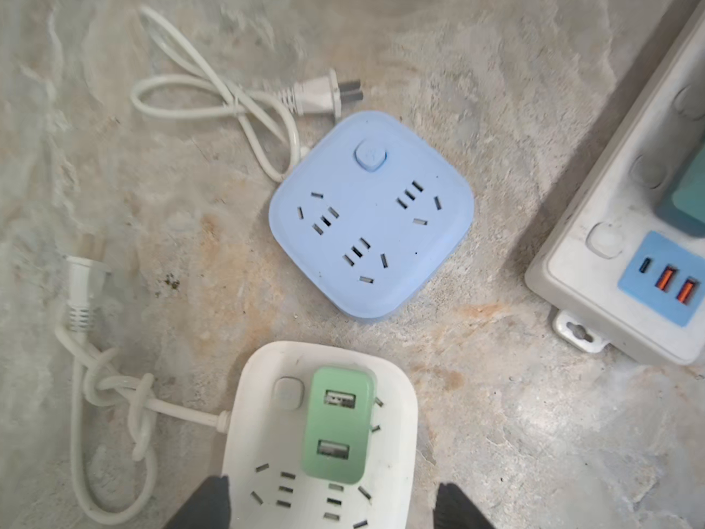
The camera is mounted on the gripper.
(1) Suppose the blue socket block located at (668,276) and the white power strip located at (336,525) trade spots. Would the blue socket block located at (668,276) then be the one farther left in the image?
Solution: Yes
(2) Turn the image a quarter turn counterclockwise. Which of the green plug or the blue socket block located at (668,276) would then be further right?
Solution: The green plug
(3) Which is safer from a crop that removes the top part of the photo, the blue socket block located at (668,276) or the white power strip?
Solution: The white power strip
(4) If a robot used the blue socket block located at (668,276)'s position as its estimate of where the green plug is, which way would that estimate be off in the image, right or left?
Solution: Right
